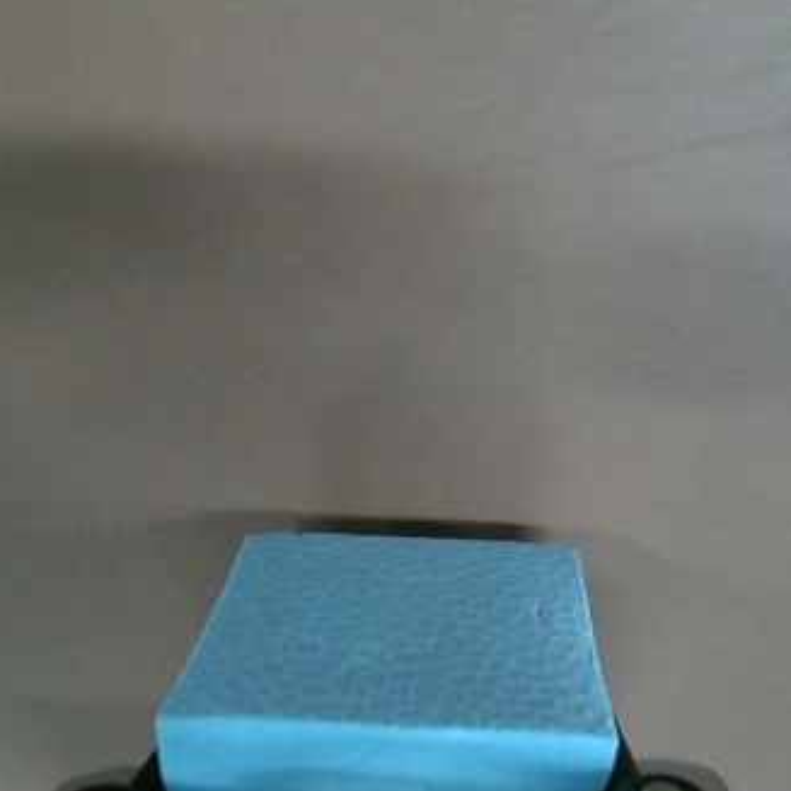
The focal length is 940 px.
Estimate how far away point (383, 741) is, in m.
0.12
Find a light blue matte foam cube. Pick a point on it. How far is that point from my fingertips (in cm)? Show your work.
Where the fingertips would meet: pixel (401, 709), depth ≈ 16.4 cm
Light blue matte foam cube: pixel (390, 734), depth ≈ 12.5 cm
Forward = object depth − fingertip depth = 12.5 − 16.4 = -3.9 cm
Right of the fingertips ≈ 0.1 cm
Down from the fingertips ≈ -1.1 cm
Distance = √(forward² + right² + down²) = √((-3.9)² + 0.1² + (-1.1)²) = 4.1 cm
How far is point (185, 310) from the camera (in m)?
0.17
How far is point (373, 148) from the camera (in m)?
0.17
